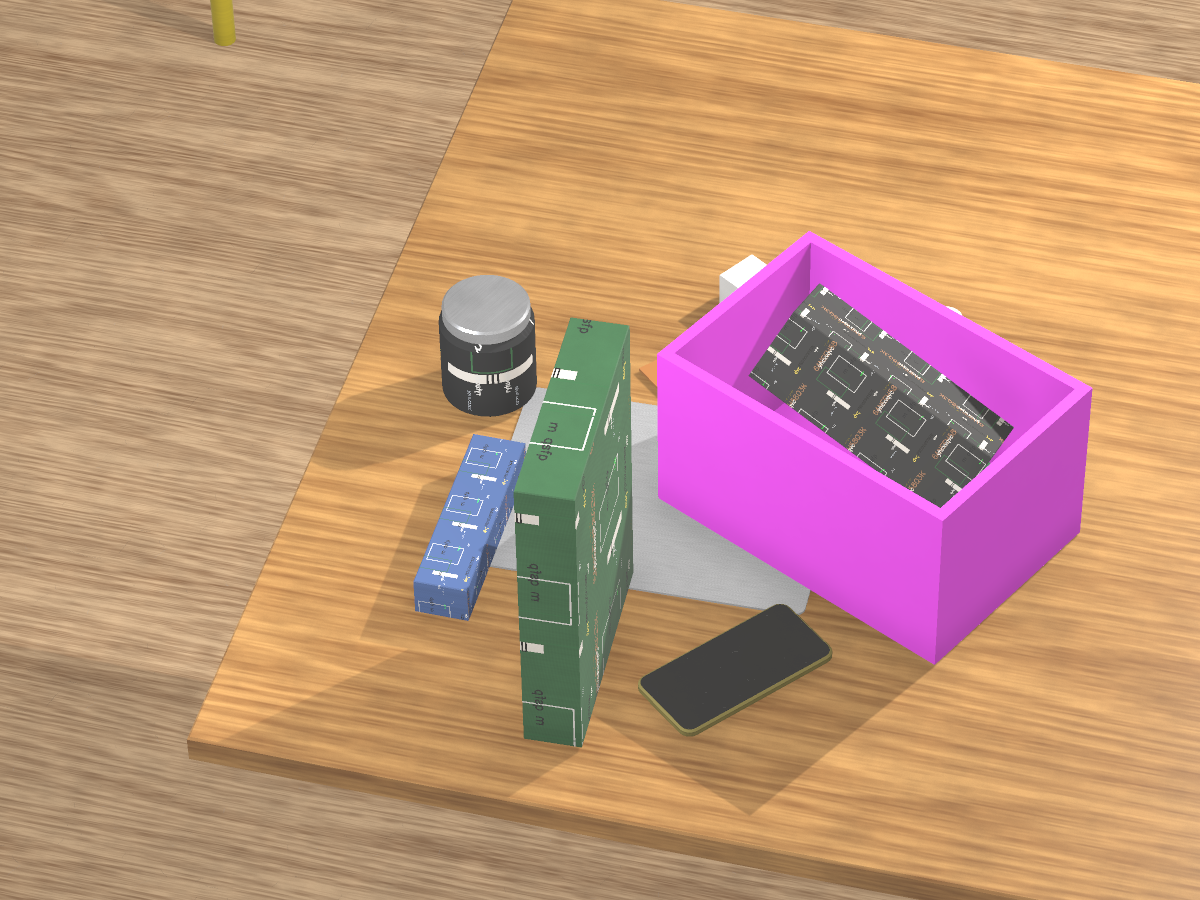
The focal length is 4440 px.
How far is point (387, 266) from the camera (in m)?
5.314
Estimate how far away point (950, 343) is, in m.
3.725
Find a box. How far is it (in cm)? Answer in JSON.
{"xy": [879, 399], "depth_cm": 365.0}
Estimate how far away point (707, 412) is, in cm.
368.1
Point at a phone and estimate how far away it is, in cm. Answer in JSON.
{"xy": [734, 670], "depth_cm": 364.9}
